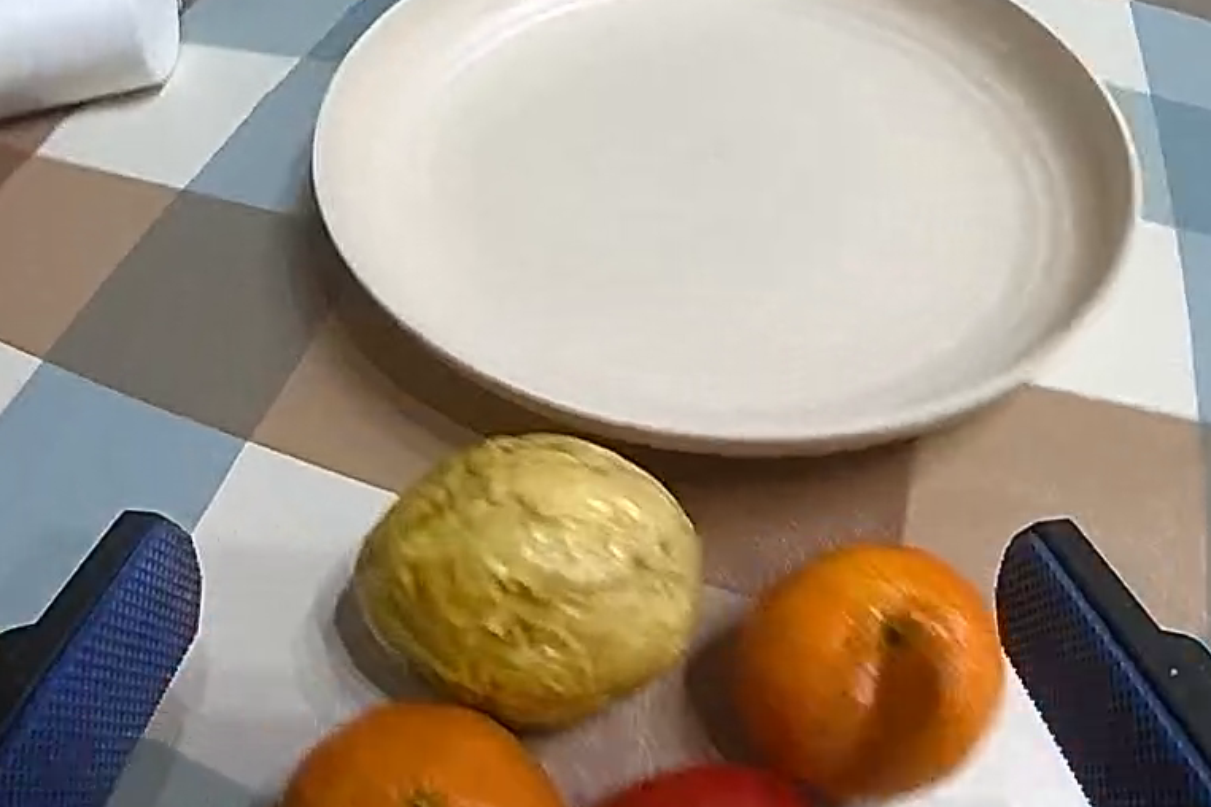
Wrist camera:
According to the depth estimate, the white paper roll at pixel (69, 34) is 26.6 centimetres from the camera.
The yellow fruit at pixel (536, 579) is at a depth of 12.8 centimetres.
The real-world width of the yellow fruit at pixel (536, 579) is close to 4.4 centimetres.
